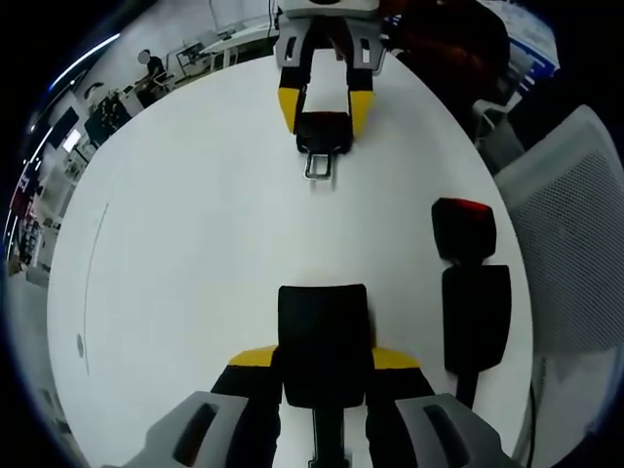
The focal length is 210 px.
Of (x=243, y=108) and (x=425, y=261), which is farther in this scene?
(x=243, y=108)

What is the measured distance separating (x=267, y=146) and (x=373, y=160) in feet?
0.36

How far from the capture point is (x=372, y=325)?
5.15 inches

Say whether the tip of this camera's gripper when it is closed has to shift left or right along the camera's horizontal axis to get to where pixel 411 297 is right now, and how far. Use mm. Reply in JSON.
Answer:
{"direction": "right", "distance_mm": 62}

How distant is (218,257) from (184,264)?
38mm

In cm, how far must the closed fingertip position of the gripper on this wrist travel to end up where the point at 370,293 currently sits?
4.6

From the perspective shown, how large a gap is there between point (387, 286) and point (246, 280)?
103mm

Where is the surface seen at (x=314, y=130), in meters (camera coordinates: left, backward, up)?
(0.006, -0.167, 0.106)

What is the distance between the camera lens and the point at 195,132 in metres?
0.22

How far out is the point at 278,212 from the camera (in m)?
0.16

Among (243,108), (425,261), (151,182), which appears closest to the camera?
(425,261)

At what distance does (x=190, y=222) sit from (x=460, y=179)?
0.27 meters

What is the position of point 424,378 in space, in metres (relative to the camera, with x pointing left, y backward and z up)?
(-0.043, -0.065, -0.055)

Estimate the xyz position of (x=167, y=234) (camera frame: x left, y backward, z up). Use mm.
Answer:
(154, -165, 12)

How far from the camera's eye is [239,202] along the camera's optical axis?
171mm

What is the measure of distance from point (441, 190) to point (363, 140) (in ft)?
0.30

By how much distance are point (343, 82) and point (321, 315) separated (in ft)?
1.05

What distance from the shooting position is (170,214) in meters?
0.17

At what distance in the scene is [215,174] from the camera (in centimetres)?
18.6

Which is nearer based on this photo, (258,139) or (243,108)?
(258,139)

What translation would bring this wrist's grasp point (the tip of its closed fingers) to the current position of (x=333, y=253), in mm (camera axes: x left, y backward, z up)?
(-6, -34, 53)

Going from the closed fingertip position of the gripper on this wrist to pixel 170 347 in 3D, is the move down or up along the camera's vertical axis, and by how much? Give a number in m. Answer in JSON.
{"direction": "down", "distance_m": 0.029}

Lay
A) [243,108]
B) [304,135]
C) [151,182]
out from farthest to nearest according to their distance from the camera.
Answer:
1. [243,108]
2. [151,182]
3. [304,135]

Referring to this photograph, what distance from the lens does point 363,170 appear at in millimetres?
175

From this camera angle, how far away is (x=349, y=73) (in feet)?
0.43

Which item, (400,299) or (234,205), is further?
(234,205)

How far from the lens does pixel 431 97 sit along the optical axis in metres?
0.23
